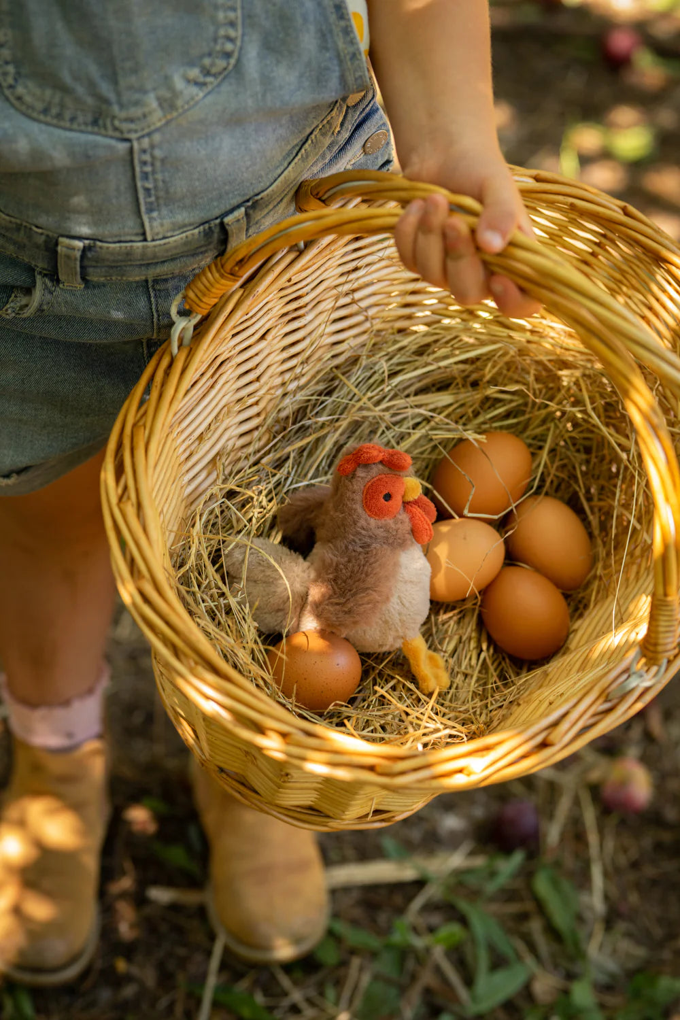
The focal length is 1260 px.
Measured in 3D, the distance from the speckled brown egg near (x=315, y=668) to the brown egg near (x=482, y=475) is 6.8 inches.
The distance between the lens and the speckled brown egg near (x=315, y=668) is 25.9 inches.
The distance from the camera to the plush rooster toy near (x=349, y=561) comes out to 26.9 inches.
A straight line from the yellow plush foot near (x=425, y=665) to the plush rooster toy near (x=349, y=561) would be 2.8 inches long.
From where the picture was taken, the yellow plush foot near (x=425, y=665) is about 27.2 inches away.
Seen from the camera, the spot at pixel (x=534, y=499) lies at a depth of 30.1 inches.
